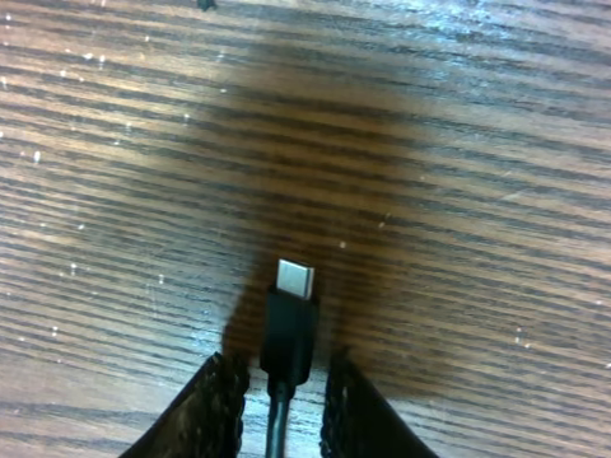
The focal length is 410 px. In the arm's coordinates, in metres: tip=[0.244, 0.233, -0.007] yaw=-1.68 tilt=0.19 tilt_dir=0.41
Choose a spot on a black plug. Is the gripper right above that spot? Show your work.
Black plug: pixel (290, 322)
Where the gripper would land: (288, 378)
Error right in the picture ≈ 0.000 m
Error up in the picture ≈ 0.014 m
Picture right, in the arm's axes = (cos(yaw), sin(yaw)) = (cos(-1.68), sin(-1.68)) = (-0.109, -0.994)
Picture up, in the arm's axes = (-sin(yaw), cos(yaw)) = (0.994, -0.109)
Move = error right * picture right + error up * picture up = 0.000 * (-0.109, -0.994) + 0.014 * (0.994, -0.109) = (0.014, -0.002) m
Target = tip + move = (0.244, 0.233) + (0.014, -0.002) = (0.258, 0.231) m
Length of the move = sqrt(0.014^2 + (-0.002)^2) = 0.014 m
Lined up (within 0.02 m)? 0.014 < 0.02, so yes
